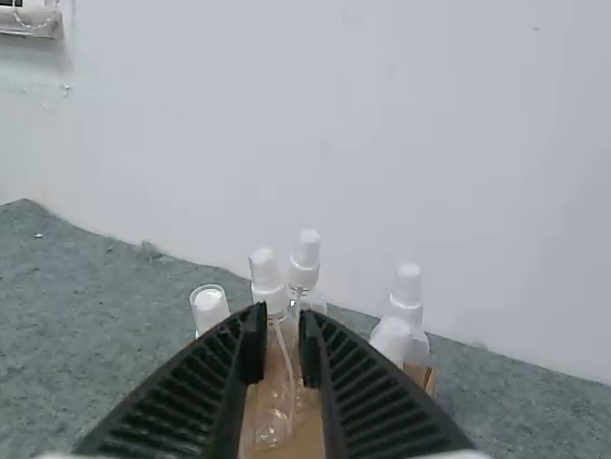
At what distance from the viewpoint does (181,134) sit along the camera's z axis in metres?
0.699

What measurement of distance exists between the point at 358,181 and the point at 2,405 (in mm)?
421

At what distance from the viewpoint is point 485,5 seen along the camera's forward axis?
48.2 centimetres

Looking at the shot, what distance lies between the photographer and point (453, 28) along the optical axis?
50.1 centimetres

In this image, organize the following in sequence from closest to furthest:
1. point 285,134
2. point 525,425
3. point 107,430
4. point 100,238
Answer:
point 107,430 → point 525,425 → point 285,134 → point 100,238

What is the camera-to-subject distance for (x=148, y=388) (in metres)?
0.095

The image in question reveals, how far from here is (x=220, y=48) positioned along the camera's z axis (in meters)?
0.628

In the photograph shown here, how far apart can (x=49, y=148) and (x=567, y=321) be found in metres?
0.802

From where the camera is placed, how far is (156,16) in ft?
2.148

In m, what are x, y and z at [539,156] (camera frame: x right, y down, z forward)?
(0.244, -0.076, 0.504)

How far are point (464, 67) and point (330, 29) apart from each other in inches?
6.22

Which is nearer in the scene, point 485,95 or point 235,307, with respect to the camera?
point 485,95

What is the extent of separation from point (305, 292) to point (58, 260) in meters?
0.450

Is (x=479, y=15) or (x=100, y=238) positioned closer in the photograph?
(x=479, y=15)

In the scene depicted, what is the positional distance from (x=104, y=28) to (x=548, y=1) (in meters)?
0.572

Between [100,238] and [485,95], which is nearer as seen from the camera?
[485,95]

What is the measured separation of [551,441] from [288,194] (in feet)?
1.312

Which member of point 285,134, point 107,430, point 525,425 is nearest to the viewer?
point 107,430

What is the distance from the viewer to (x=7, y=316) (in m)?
0.560

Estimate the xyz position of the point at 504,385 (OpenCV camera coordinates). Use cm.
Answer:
(20.8, 16.2, 51.0)

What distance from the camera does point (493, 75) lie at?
0.498 metres

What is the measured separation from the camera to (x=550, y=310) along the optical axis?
0.549 meters

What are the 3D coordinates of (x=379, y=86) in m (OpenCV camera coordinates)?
(0.084, -0.162, 0.554)
